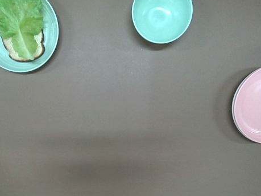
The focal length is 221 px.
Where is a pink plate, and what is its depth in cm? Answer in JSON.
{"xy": [260, 103], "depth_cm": 55.2}
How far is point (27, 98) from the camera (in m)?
0.584
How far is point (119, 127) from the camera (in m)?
0.587
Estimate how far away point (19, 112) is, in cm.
59.1
